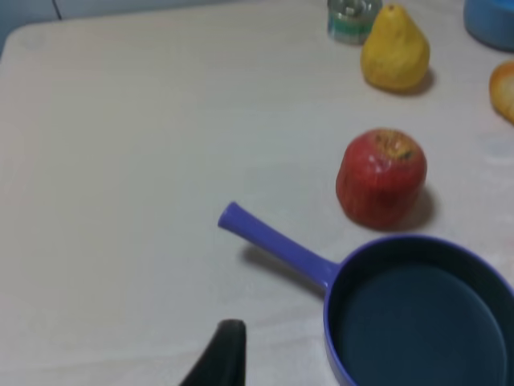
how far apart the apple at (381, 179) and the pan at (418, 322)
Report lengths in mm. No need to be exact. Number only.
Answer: 112
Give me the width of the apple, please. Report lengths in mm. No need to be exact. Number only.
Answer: 66
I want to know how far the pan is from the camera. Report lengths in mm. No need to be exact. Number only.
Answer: 371
